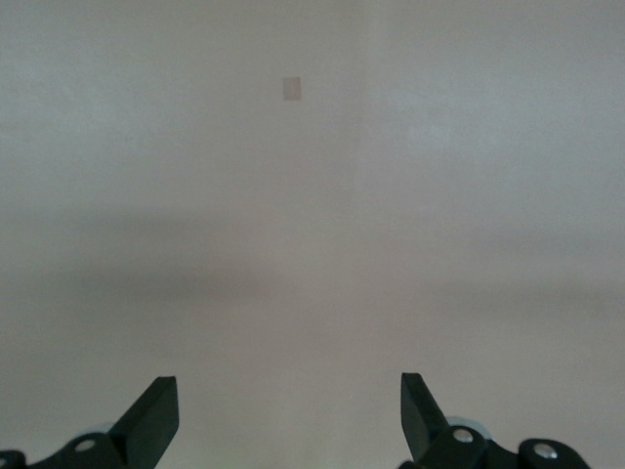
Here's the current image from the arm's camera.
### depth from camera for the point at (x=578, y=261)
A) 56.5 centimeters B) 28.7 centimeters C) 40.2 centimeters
A)

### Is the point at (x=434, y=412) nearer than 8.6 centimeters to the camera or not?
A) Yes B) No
B)

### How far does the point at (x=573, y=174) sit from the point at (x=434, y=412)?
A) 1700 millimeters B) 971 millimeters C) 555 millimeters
C)

